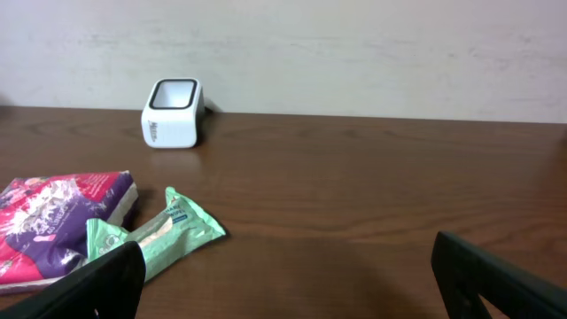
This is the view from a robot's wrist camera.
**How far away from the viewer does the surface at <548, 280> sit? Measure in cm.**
27.0

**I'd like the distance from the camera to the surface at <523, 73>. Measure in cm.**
53.9

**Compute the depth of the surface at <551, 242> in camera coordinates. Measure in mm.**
310

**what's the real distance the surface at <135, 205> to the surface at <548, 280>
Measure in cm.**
43.9

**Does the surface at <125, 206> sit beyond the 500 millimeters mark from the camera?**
Nope

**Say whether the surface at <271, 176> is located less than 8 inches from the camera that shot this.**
Nope

